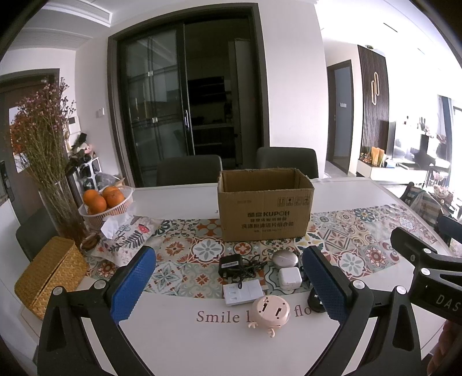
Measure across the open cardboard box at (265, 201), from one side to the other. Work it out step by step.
Real size ~ 20.5 cm
Edges: (264, 168), (268, 240)
Size in the image = sqrt((268 - 264)**2 + (240 - 168)**2) = 72 px
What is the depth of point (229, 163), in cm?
301.0
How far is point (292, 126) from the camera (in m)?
1.464
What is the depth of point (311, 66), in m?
1.173
